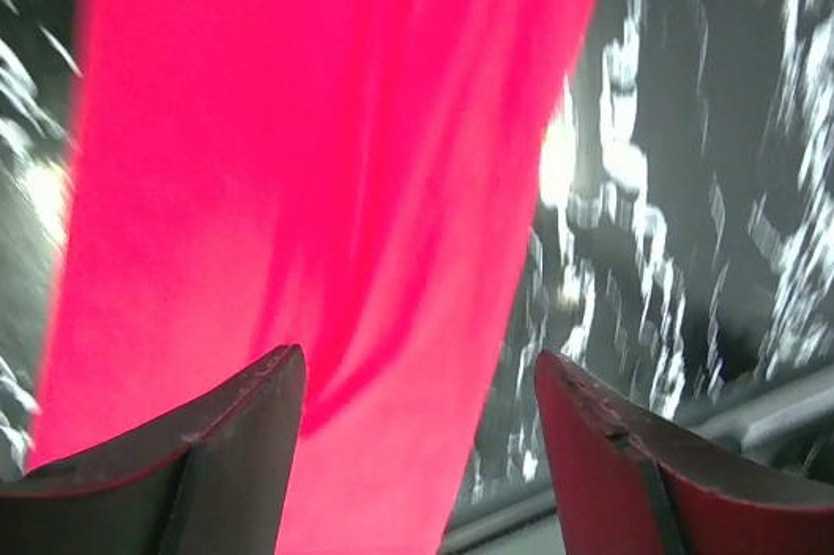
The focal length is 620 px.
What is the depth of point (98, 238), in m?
0.26
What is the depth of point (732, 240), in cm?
37.7
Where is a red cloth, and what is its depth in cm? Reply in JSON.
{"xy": [322, 87], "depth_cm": 27.0}
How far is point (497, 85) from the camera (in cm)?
29.5
